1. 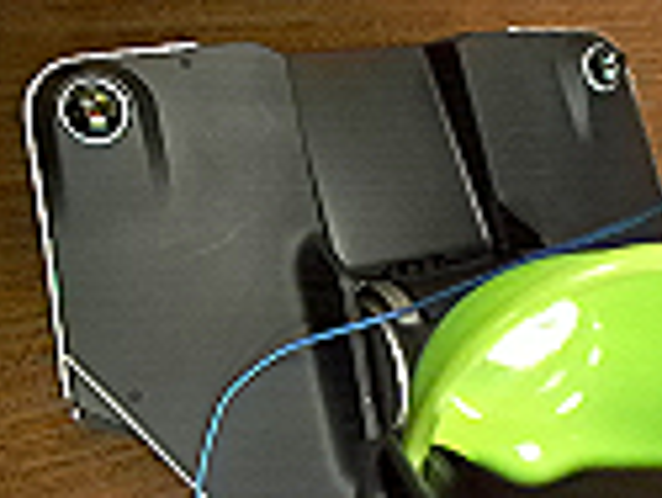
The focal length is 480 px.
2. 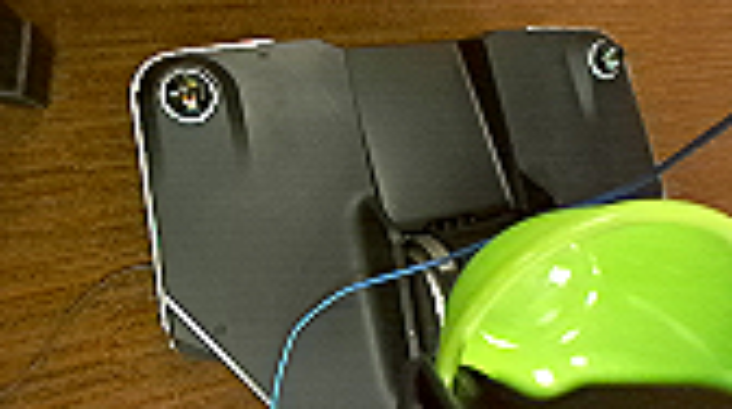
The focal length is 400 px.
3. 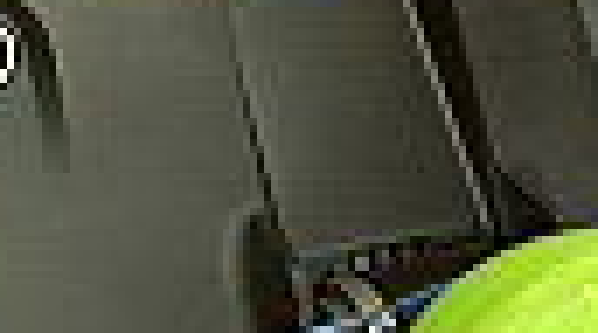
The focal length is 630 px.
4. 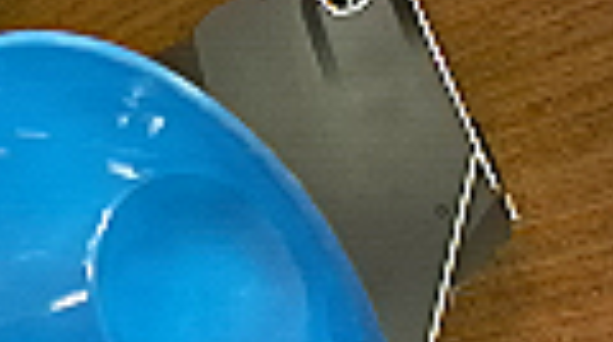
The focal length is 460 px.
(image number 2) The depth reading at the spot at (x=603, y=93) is 55.3 centimetres.
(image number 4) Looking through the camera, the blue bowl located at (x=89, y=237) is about 18.4 centimetres away.
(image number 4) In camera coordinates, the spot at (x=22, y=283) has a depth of 17.3 centimetres.
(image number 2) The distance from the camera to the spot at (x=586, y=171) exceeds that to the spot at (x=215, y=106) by 11.7 centimetres.
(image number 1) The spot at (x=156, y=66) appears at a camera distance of 41.8 centimetres.
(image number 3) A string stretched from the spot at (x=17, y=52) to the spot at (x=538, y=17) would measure 41.7 centimetres.
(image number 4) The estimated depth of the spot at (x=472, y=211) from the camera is 39.9 centimetres.
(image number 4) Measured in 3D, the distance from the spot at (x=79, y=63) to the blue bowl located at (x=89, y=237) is 8.8 centimetres.
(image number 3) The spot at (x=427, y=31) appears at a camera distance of 55.5 centimetres.
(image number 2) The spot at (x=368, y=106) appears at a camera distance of 49.9 centimetres.
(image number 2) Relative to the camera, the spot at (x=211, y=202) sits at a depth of 39.6 centimetres.
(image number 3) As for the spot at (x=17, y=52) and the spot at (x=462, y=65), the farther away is the spot at (x=462, y=65).
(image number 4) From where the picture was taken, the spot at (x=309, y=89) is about 45.7 centimetres away.
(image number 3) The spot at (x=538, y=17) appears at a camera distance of 56.0 centimetres.
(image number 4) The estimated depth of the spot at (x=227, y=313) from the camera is 16.6 centimetres.
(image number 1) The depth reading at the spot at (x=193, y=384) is 38.0 centimetres.
